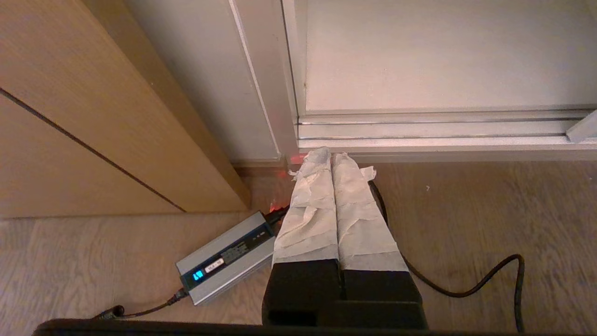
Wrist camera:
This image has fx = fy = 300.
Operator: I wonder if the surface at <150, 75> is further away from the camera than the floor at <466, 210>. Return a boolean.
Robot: False
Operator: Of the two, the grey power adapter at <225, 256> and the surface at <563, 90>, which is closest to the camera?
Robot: grey power adapter at <225, 256>
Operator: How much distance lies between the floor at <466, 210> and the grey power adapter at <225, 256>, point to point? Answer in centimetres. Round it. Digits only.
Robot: 55
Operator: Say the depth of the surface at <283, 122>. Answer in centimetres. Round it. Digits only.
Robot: 61
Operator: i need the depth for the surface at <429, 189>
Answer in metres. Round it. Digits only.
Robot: 0.72
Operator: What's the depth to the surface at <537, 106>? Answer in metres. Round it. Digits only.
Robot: 0.74
